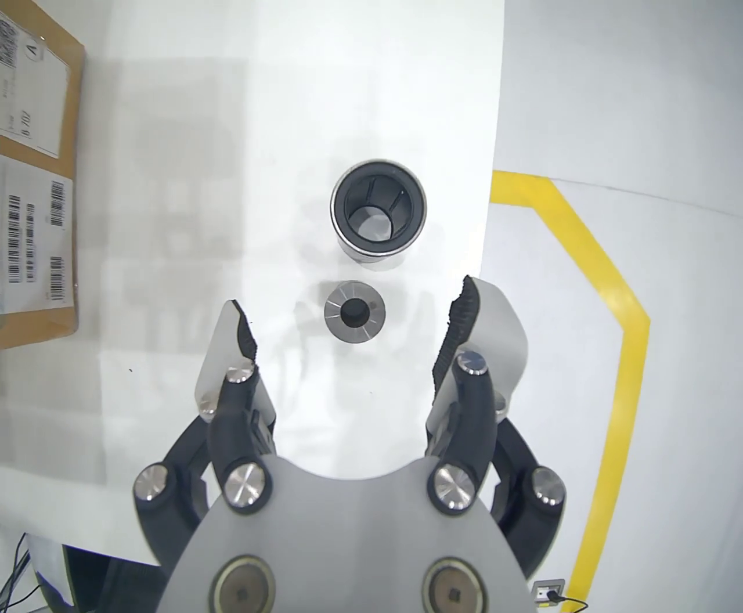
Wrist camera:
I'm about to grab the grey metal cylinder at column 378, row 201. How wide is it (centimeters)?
5.1
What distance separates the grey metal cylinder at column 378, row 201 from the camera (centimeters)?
19.1
